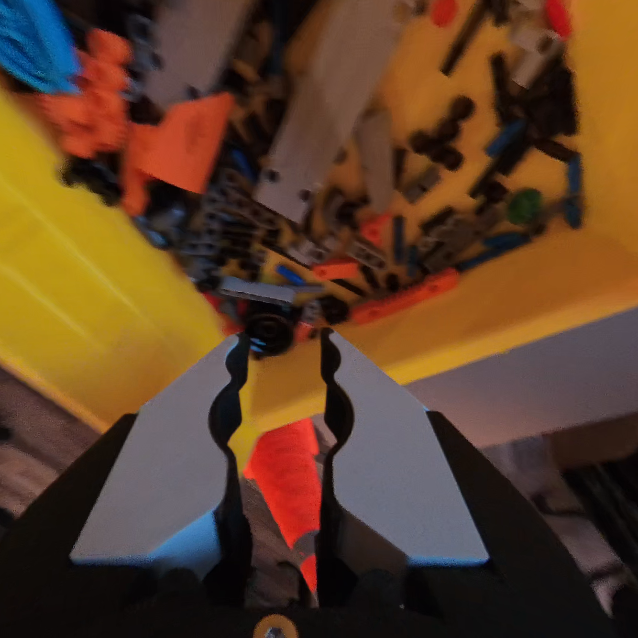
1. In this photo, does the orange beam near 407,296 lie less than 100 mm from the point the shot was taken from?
no
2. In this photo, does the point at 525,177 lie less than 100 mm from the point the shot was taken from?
no
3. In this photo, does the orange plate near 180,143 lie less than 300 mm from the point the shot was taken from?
yes
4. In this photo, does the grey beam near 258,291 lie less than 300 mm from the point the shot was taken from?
yes
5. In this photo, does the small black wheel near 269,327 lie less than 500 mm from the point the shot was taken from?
yes
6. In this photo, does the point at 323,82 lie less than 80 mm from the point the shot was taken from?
no
